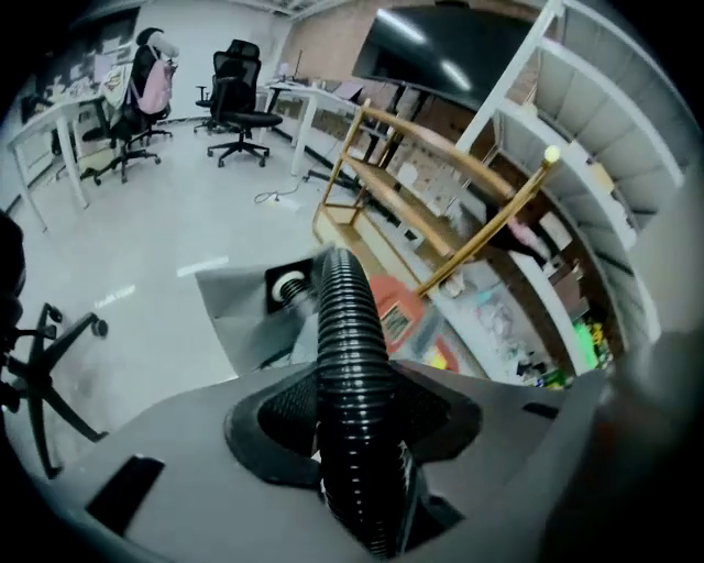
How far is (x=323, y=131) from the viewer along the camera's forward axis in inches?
66.48

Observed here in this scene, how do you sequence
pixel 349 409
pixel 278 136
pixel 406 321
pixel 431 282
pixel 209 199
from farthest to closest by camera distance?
pixel 278 136
pixel 209 199
pixel 431 282
pixel 406 321
pixel 349 409

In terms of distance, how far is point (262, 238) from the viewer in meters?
0.783

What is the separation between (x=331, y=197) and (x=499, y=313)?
147.9 centimetres

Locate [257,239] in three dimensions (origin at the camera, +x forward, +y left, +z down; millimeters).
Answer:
(768, 488, -214)

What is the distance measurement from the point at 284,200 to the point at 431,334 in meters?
1.164

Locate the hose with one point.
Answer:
(345, 329)

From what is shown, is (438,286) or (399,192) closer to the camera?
(399,192)

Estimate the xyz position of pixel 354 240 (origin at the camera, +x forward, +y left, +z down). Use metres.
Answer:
(1.013, -0.006, -0.253)

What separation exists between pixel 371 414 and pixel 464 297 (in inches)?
36.98

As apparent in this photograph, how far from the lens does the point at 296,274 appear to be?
0.247 metres

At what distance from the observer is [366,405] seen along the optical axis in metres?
0.073

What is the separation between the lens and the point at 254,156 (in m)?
1.336

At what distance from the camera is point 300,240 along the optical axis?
34.86 inches

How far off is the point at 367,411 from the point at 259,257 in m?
0.798

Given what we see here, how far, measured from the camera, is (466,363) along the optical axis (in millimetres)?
828

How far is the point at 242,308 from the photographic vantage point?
0.237 m
